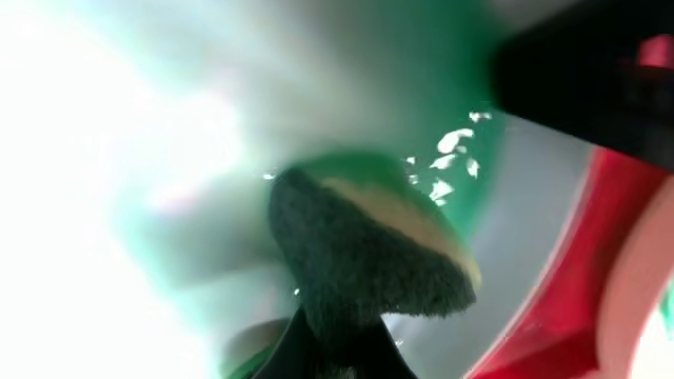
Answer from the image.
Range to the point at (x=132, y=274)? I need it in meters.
approximately 0.072 meters
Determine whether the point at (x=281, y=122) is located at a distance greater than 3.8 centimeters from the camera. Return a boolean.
true
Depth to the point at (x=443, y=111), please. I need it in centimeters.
approximately 8.2 centimeters
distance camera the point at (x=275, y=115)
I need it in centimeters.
approximately 6.8 centimeters
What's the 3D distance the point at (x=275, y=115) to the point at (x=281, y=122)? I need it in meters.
approximately 0.002 meters
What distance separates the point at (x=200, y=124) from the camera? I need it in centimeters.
approximately 6.4 centimeters
